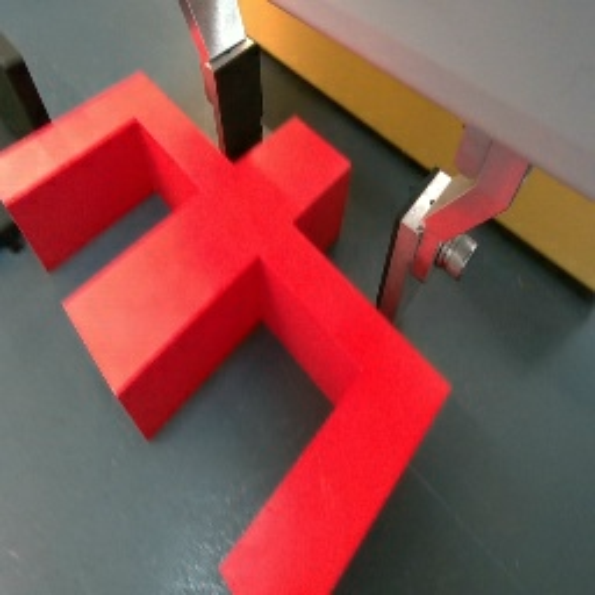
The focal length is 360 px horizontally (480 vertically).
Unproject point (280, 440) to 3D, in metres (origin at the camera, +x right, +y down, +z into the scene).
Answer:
(-0.004, 0.036, 0.123)

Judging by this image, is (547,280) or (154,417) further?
(547,280)

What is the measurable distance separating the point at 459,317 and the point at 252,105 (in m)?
0.11

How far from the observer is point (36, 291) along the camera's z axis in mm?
145

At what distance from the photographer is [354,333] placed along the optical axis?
0.352 feet

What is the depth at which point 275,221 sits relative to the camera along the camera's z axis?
0.12 metres

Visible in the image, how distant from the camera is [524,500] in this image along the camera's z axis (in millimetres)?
117

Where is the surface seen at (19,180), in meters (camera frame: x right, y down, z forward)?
(-0.097, -0.031, 0.129)

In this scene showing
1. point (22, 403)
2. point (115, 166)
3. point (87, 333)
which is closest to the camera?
point (87, 333)

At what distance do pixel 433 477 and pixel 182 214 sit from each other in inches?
4.23

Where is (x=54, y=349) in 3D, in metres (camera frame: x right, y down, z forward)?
(-0.088, 0.015, 0.134)

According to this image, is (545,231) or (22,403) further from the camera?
(545,231)

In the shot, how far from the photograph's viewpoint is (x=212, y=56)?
0.14 meters

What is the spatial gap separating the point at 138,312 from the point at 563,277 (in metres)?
0.17

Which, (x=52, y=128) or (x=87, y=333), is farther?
(x=52, y=128)

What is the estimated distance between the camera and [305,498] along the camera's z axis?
0.288 ft

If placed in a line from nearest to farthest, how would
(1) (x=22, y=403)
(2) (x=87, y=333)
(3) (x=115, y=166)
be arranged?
(2) (x=87, y=333)
(1) (x=22, y=403)
(3) (x=115, y=166)

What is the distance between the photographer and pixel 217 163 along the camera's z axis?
13.6 centimetres

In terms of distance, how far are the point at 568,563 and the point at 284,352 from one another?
102mm

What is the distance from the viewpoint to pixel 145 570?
10.5 cm

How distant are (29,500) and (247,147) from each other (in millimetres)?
129

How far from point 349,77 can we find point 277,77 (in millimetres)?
48

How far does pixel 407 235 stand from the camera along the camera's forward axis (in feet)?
0.35
